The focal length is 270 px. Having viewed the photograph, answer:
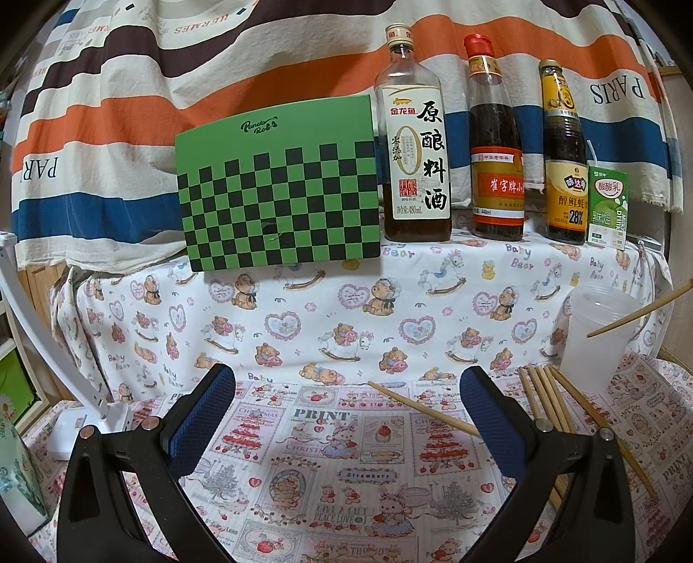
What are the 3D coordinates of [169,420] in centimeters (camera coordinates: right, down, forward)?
(-5.7, 4.4, 6.3)

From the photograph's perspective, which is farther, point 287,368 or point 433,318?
point 287,368

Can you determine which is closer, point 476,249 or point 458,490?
point 458,490

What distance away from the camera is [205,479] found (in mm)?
149

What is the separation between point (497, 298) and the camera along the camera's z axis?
0.241 m

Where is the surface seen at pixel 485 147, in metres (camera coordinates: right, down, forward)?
(0.148, -0.144, 0.231)

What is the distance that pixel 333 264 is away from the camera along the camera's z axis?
0.775 feet

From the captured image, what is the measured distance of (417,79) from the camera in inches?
8.04

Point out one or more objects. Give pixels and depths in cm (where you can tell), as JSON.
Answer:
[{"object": "green checkered box", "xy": [277, 190], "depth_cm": 19.5}, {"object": "green drink carton", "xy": [607, 207]}, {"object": "single wooden chopstick", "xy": [422, 409], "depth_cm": 22.9}, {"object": "clear plastic cup", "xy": [594, 361]}]

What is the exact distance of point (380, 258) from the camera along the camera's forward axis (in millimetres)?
234

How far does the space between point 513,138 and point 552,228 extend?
4.78 inches

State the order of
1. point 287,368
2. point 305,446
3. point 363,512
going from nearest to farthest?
point 363,512 < point 305,446 < point 287,368

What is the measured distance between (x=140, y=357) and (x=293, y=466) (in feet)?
0.936

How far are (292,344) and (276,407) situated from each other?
6.9 centimetres

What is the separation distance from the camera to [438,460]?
168mm

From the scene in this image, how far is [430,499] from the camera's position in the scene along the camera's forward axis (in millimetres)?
134

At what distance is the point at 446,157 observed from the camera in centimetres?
23.0

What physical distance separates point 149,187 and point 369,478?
37.6 cm
